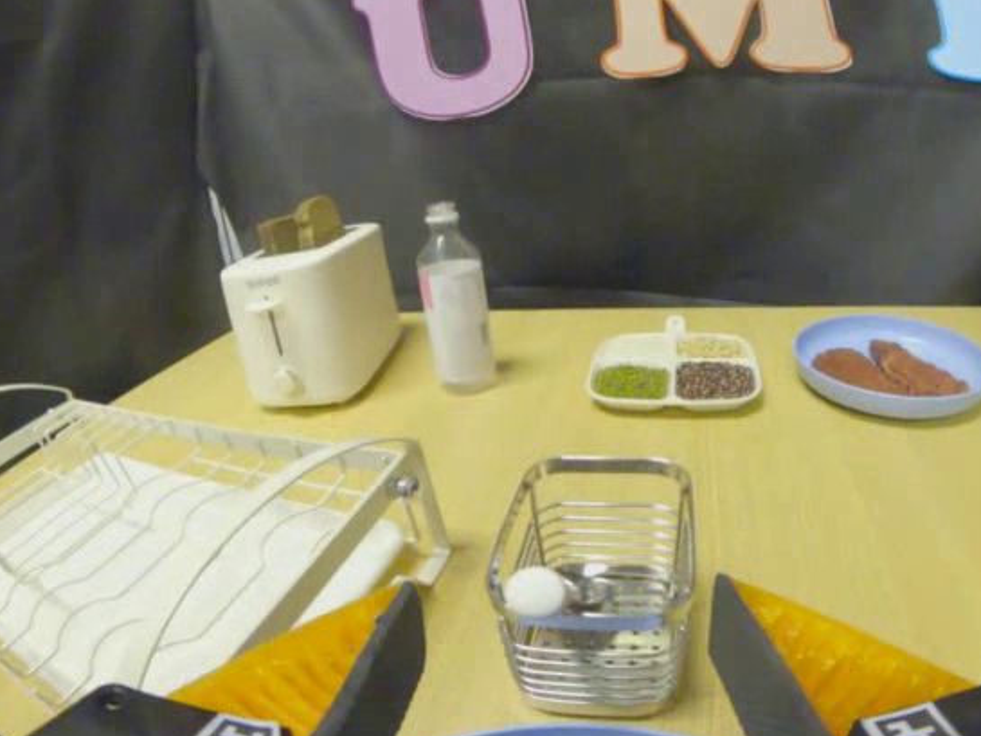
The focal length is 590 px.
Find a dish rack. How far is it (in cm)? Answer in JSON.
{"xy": [134, 537], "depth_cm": 34.4}
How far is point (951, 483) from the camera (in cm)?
35.9
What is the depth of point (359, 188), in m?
0.925
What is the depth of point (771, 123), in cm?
71.9
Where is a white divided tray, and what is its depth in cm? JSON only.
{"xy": [670, 348], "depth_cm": 59.4}
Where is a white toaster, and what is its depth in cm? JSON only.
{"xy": [310, 299], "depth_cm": 52.3}
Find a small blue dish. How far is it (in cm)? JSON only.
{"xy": [845, 330], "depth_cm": 58.5}
